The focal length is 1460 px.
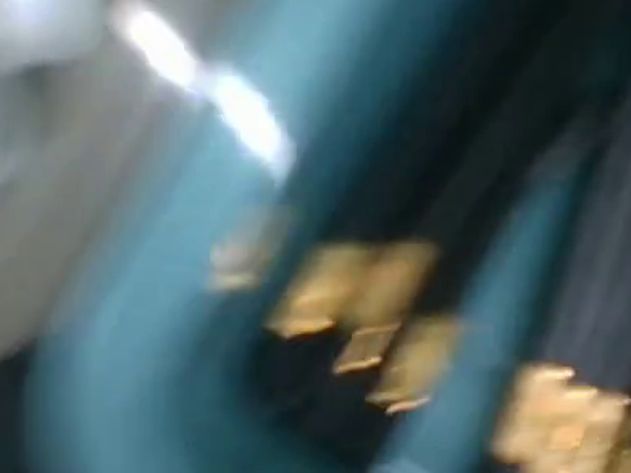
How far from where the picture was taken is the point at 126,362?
225 mm

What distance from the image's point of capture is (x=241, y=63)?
0.753 ft

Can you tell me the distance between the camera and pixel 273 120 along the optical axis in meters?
0.23

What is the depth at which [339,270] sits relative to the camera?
11.45 inches

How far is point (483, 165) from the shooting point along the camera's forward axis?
29.8 centimetres

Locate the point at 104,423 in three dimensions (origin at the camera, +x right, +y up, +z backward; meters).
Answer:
(-0.032, -0.029, -0.225)

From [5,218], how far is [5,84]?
25 millimetres

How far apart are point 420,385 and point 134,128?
0.10 metres

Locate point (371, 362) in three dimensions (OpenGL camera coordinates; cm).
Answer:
(1.1, -2.5, -29.4)

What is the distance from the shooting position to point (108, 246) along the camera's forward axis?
22.7 cm

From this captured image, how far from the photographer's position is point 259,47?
0.753ft

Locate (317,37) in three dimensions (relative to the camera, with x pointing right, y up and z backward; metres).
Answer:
(0.000, 0.031, -0.230)

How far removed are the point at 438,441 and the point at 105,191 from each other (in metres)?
0.10

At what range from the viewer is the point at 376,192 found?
29.1cm

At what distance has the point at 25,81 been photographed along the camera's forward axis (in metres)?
0.24

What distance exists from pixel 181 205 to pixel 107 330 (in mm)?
22
